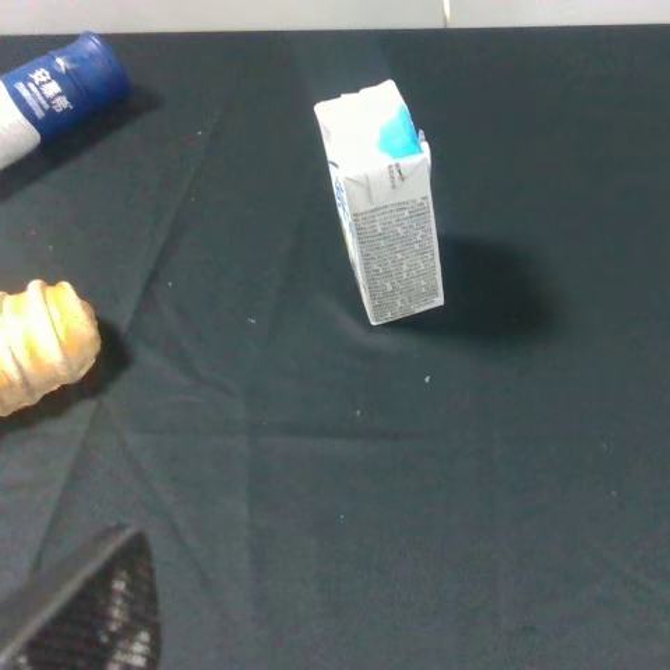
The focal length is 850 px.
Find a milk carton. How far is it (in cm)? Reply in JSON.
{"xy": [384, 210], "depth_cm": 41.1}
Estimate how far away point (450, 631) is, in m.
0.370
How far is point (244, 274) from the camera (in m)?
0.509
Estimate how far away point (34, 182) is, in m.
0.571
